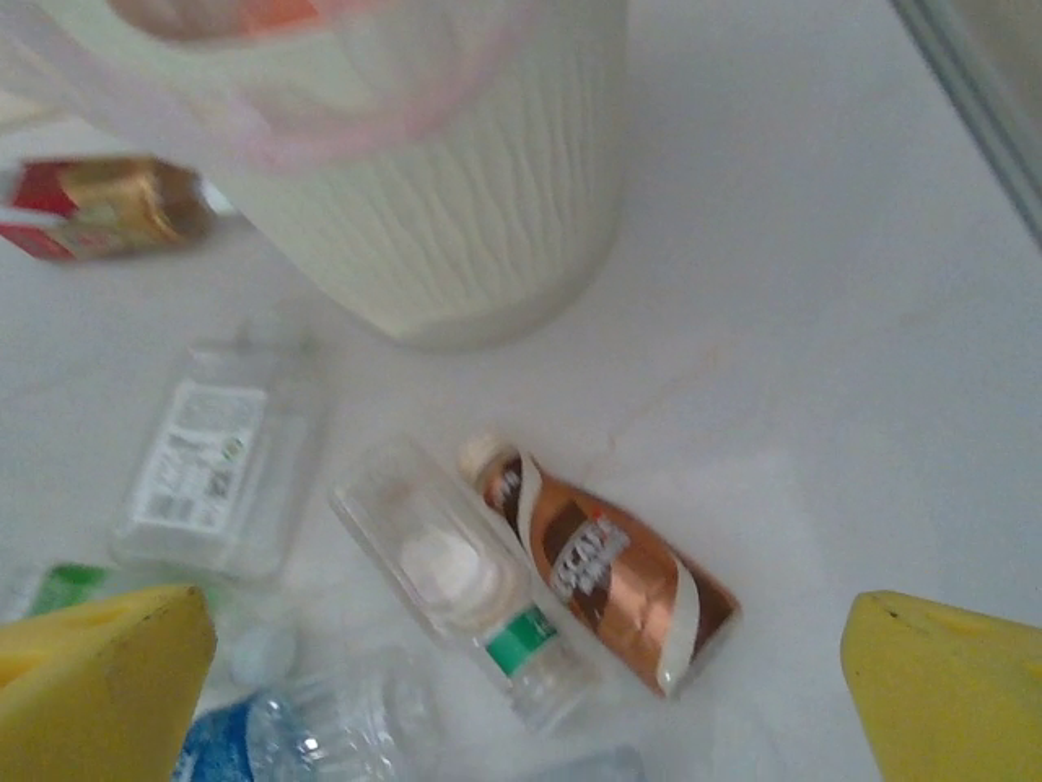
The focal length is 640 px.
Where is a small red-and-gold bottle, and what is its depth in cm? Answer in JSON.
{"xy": [98, 204], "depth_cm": 45.2}
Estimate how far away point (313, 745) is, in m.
0.332
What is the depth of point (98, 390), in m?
0.460
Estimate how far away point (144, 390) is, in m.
0.452
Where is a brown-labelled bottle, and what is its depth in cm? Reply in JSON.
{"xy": [612, 571], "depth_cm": 29.0}
